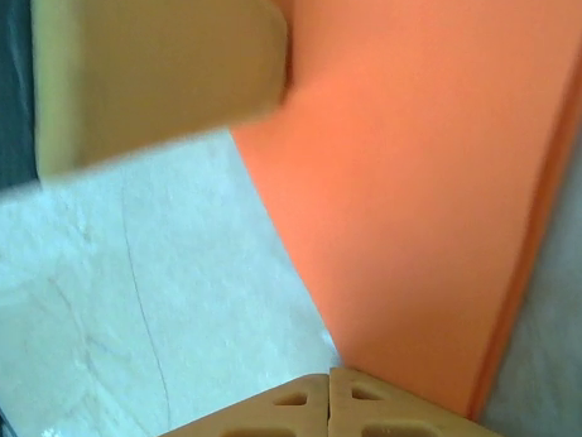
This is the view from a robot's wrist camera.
[INFO] distance camera to the surface at 234,128: 0.10 metres
[INFO] measured distance the surface at 120,387 to the surface at 429,268: 0.14 metres
[INFO] depth to the surface at 533,282: 0.06 metres
[INFO] distance camera to the surface at 15,377: 0.27 metres
[INFO] farther object (the surface at 248,70 | the surface at 120,387): the surface at 120,387
